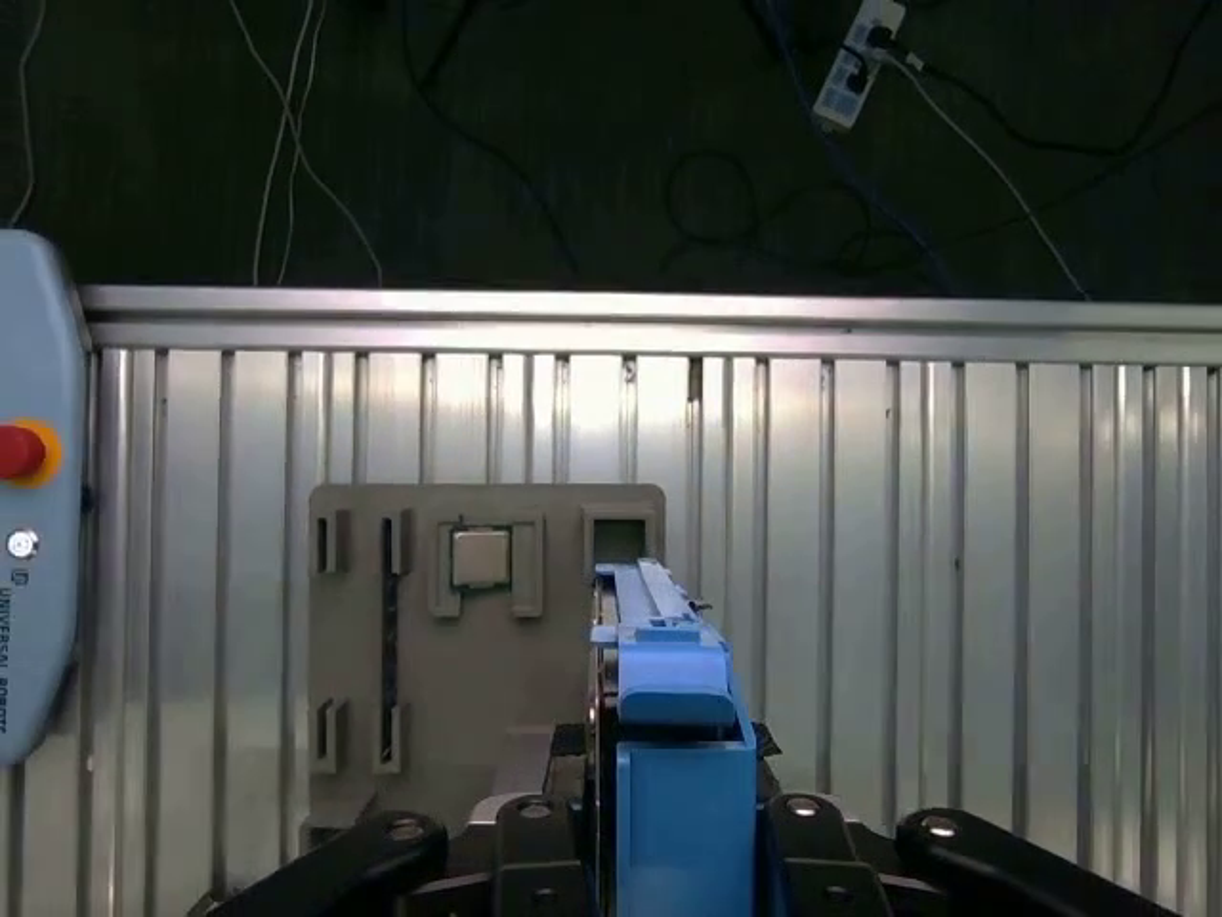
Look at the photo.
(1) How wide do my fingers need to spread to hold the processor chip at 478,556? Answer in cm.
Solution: Approx. 3.3 cm.
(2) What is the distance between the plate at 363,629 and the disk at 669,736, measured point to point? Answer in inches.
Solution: Approx. 14.0 in.
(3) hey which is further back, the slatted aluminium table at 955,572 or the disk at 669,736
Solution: The slatted aluminium table.
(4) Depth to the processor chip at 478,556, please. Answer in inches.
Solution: Approx. 17.0 in.
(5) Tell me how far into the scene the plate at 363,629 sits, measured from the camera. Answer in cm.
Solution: Approx. 44.0 cm.
